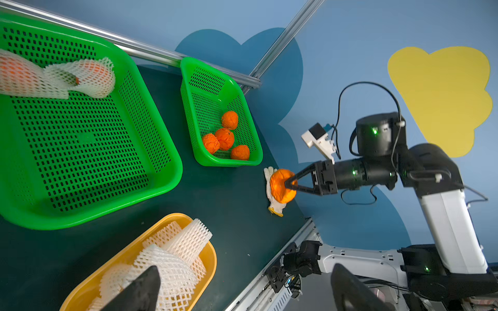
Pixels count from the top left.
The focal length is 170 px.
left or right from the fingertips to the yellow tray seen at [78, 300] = Left
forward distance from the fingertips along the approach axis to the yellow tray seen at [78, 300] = 0.090 m
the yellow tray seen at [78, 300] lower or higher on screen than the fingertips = Lower
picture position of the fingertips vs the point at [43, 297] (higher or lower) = Higher
